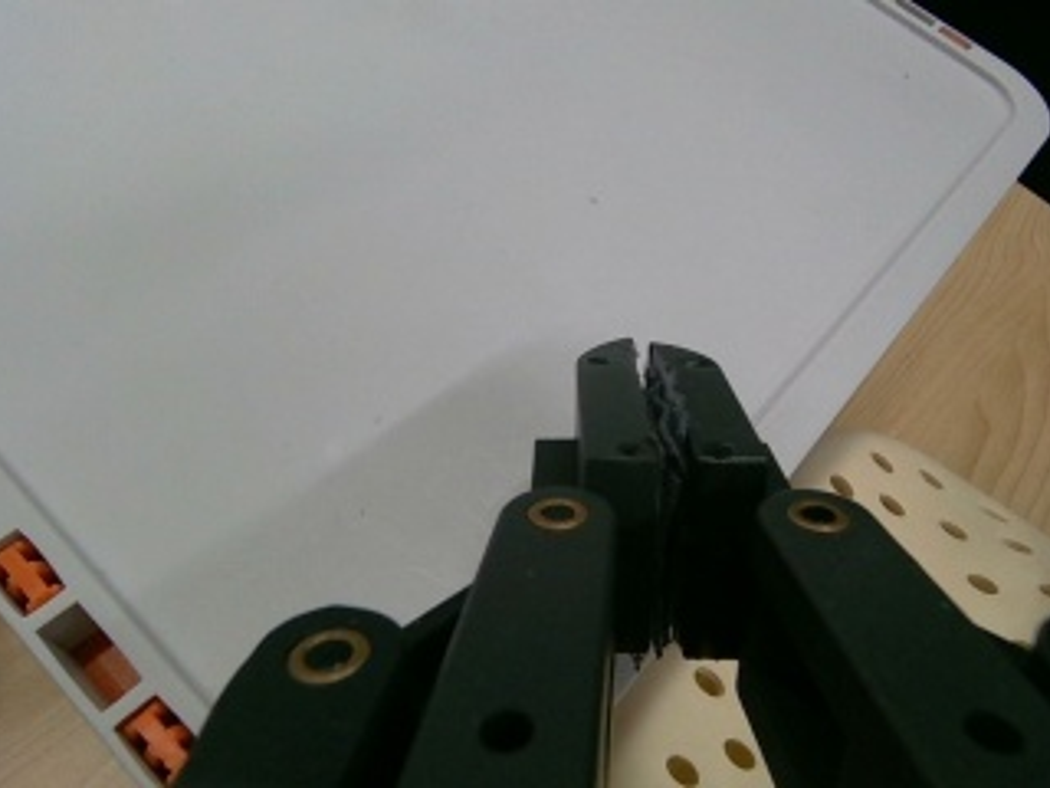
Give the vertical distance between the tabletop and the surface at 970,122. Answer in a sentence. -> Its height is 0.0 centimetres.
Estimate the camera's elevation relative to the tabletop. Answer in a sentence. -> It's 9.6 centimetres up.
